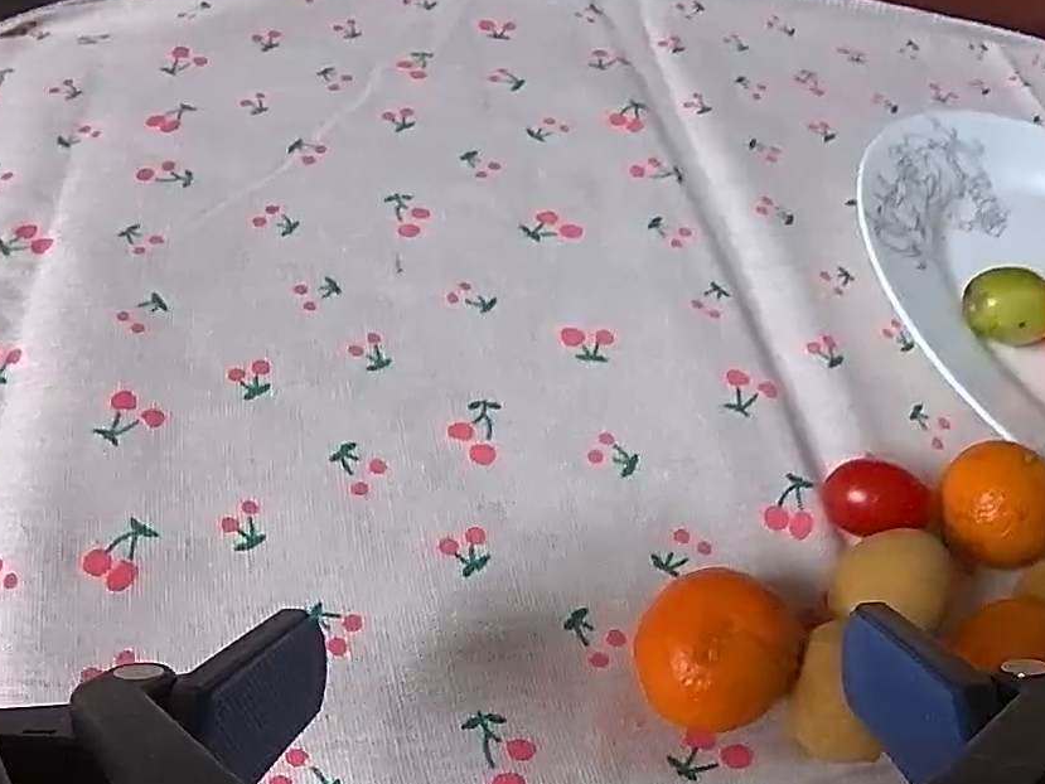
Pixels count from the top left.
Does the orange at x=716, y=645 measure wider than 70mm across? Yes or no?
No
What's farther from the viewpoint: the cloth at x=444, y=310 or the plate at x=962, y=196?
I think the plate.
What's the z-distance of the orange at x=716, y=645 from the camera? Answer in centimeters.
Roughly 17.4cm from the viewpoint.
